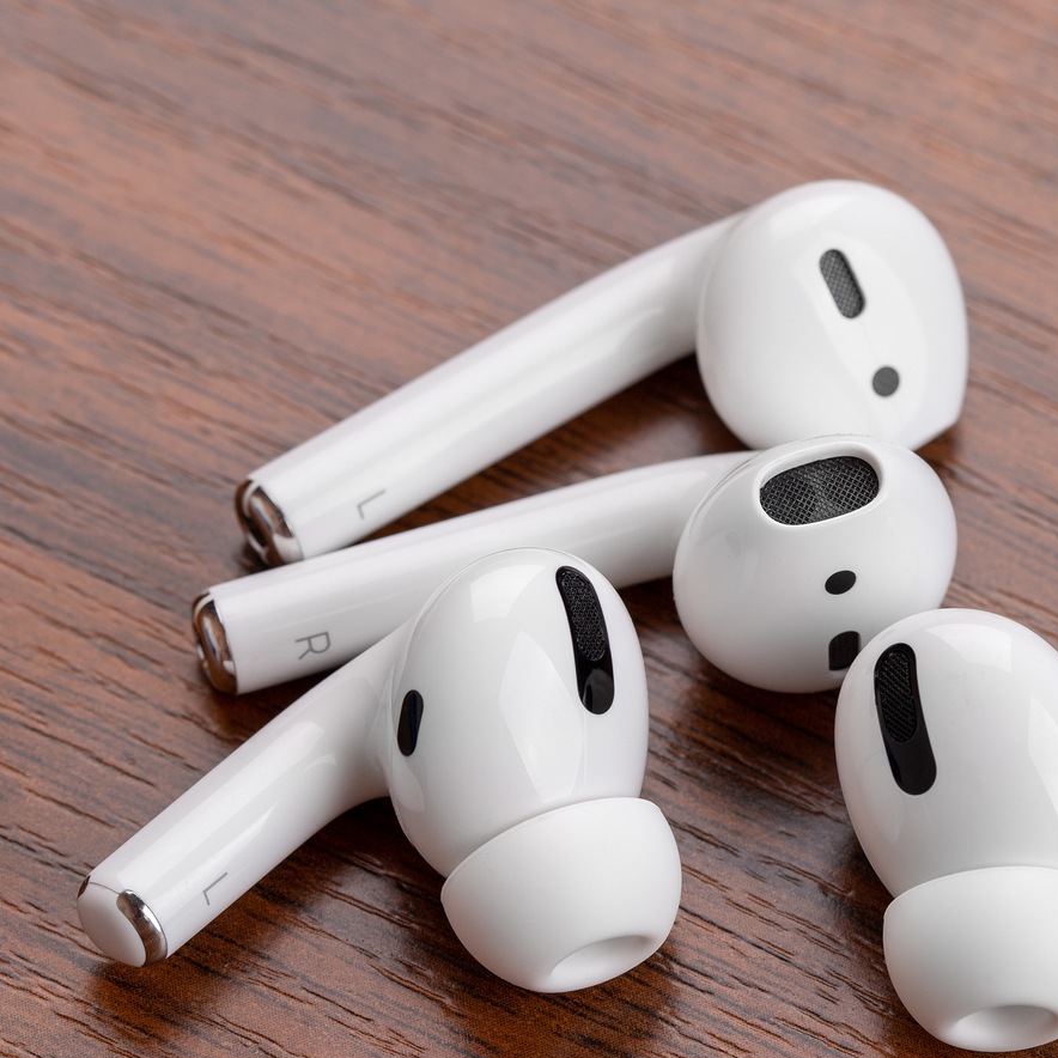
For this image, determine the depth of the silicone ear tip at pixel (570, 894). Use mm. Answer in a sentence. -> The depth of the silicone ear tip at pixel (570, 894) is 139mm.
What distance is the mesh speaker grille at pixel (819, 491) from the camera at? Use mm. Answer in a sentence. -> The estimated depth of the mesh speaker grille at pixel (819, 491) from the camera is 147mm.
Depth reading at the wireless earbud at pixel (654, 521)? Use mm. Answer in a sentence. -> The distance between the camera and the wireless earbud at pixel (654, 521) comes out to 157mm.
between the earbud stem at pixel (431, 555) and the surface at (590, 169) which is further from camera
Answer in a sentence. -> Of the earbud stem at pixel (431, 555) and the surface at (590, 169), the one farther from the camera is the surface at (590, 169).
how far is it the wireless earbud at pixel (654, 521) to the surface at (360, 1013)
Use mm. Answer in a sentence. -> From the wireless earbud at pixel (654, 521) to the surface at (360, 1013) it is 30mm.
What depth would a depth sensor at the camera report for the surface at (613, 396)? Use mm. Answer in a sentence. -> The range from the camera to the surface at (613, 396) is 168mm.
